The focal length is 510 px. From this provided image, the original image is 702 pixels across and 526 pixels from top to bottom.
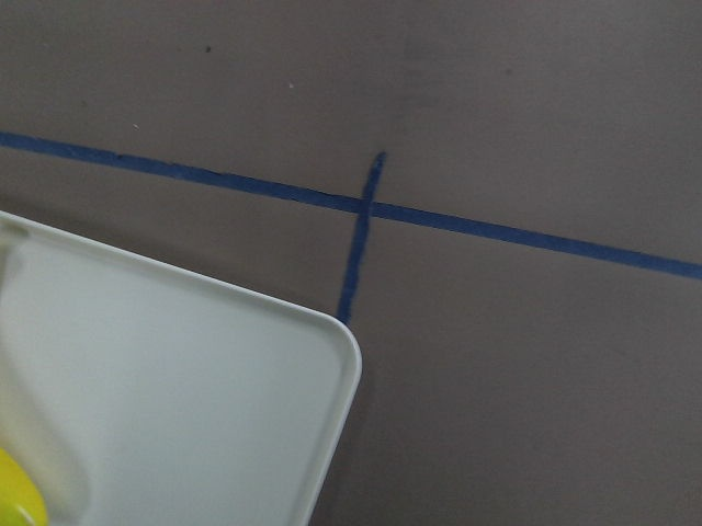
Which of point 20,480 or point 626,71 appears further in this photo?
point 626,71

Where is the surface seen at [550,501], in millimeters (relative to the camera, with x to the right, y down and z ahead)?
(137, 163, 352)

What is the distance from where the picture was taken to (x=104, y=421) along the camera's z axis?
0.333 metres

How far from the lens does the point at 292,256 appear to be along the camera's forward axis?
1.135ft

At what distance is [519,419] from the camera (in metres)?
0.356

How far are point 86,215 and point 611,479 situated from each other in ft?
1.311

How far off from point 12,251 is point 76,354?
0.256 ft

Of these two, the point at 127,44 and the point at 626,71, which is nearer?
the point at 127,44

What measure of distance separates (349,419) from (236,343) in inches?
3.60

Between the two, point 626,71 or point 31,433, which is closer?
point 31,433

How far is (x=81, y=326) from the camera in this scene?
13.07 inches

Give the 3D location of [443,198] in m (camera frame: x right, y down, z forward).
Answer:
(0.064, -0.047, 0.357)

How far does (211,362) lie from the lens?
33.7cm

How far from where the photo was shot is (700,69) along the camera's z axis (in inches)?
14.57

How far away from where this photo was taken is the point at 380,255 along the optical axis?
35.1cm

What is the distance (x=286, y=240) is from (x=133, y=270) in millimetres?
102

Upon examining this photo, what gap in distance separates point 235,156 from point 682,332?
337 mm

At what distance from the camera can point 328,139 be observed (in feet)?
1.148

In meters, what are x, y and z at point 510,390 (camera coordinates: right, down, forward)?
(0.111, 0.087, 0.356)

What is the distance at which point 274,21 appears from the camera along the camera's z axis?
348 mm

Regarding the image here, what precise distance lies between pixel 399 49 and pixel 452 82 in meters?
0.043
